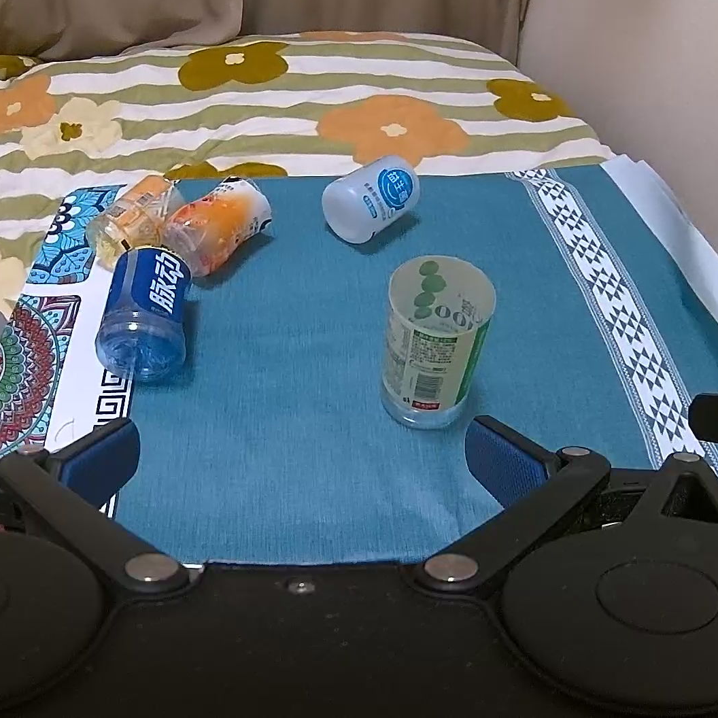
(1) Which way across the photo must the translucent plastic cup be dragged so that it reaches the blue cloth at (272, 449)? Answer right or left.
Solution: Left.
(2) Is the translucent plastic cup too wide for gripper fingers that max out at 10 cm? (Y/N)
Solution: N.
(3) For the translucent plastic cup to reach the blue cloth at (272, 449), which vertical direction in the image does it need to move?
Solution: Down.
